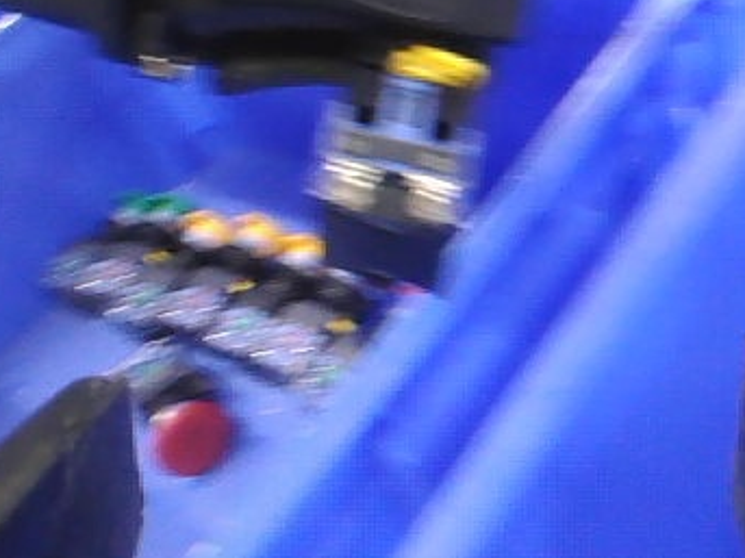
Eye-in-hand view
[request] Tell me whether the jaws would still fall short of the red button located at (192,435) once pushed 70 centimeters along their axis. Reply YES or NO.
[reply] NO
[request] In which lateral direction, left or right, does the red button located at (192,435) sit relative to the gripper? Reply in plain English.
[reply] Easy: left.
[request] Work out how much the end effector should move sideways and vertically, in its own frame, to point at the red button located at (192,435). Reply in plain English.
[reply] It's 10.6 centimeters to the left and 22.5 centimeters down.
